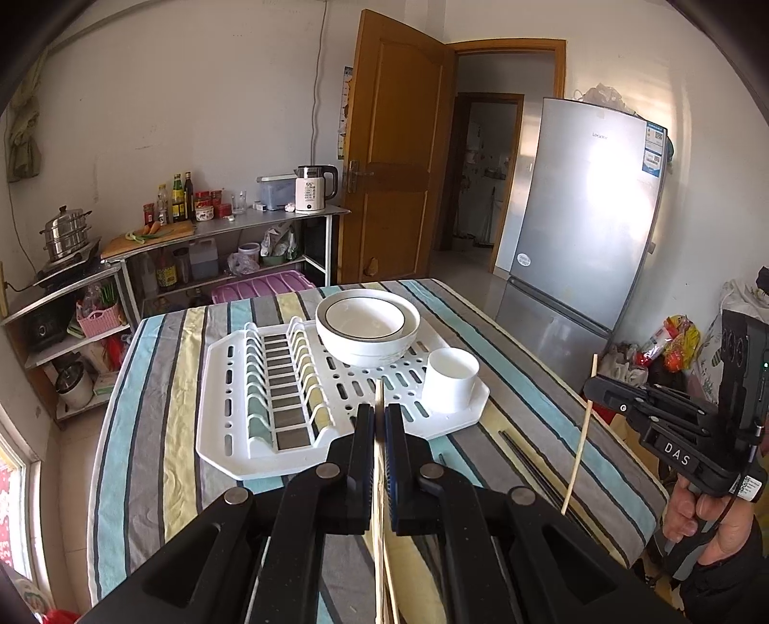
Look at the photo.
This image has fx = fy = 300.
- the cup located at (452, 386) overall length: 91mm
- breadth of the bowl located at (356, 352): 148mm
- gripper opening for the cup located at (452, 386): 64mm
